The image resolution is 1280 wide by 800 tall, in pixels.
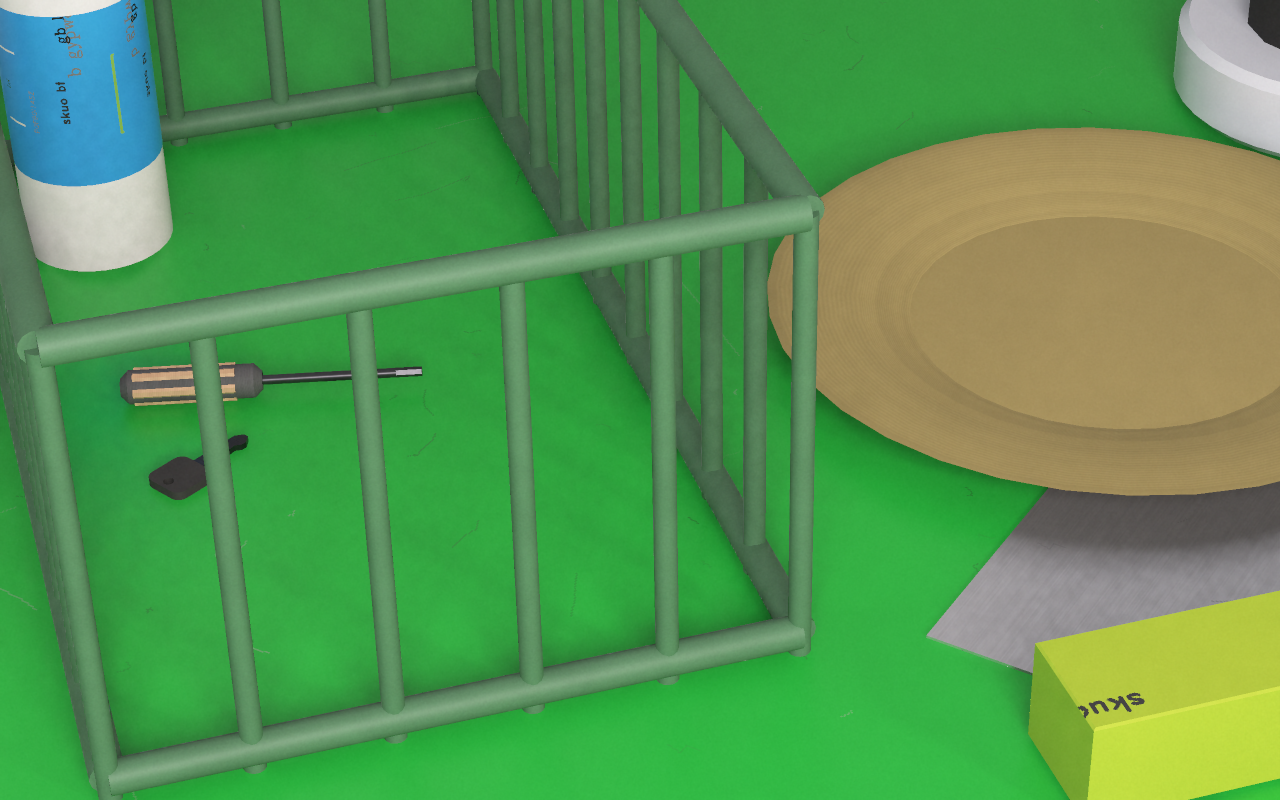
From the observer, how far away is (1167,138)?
121.1 cm

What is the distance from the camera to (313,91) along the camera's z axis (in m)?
1.264

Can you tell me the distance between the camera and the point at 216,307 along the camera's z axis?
817 millimetres

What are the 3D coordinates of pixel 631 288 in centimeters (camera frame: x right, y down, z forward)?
(-0.3, -4.2, 108.3)

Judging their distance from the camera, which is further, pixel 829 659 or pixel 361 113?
pixel 361 113

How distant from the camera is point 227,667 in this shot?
0.958 metres

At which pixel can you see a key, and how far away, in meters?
(187,473), 1.044 meters

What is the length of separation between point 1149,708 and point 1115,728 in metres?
0.013

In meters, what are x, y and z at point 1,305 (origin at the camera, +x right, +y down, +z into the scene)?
(-0.213, -0.031, 0.956)

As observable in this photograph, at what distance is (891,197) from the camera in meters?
1.179

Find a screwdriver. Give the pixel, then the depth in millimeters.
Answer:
(233, 377), 1080 millimeters

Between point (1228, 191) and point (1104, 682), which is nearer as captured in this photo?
point (1104, 682)

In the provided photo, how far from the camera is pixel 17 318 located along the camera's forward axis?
81.5 centimetres

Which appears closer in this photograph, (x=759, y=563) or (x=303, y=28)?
(x=759, y=563)

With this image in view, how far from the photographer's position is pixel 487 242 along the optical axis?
1181 mm

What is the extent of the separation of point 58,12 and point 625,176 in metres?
0.232

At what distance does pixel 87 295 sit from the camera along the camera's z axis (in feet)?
3.782

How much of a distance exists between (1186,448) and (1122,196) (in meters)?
0.184

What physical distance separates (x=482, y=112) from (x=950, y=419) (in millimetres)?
320
